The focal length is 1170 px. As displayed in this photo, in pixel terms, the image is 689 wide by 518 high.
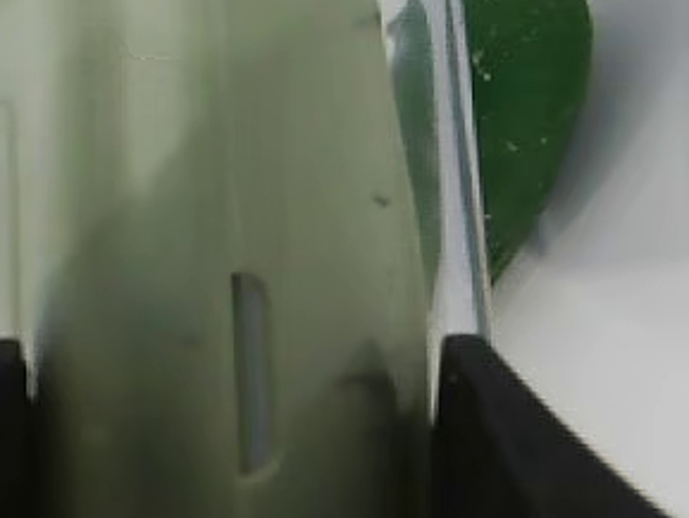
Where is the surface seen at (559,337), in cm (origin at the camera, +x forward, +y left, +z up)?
(25.4, -4.5, -1.6)

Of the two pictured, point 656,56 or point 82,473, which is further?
point 656,56

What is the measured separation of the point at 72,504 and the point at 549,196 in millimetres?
169

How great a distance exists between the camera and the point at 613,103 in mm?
241

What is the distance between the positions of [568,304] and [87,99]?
16.4 cm

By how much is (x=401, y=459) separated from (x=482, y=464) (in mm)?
14

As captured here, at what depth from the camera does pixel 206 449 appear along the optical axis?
0.099 m

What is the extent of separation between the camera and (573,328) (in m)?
0.251

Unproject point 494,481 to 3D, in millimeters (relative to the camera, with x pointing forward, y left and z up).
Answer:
(94, -11, -17)

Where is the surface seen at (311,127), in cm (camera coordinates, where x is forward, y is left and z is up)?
(10.3, 0.3, 1.2)

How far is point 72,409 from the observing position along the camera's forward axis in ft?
0.342

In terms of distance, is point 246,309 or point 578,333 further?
point 578,333

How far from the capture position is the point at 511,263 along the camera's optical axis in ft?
0.857

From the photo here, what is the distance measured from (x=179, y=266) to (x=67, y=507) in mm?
25

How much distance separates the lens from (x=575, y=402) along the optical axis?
0.823 feet

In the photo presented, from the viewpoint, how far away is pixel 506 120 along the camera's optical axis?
224 millimetres

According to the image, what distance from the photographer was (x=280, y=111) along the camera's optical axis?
0.102 m

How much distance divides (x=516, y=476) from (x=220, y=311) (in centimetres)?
2.7

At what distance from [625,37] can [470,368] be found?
0.147m

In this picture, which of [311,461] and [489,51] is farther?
[489,51]

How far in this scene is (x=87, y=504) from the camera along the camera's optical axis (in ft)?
0.338
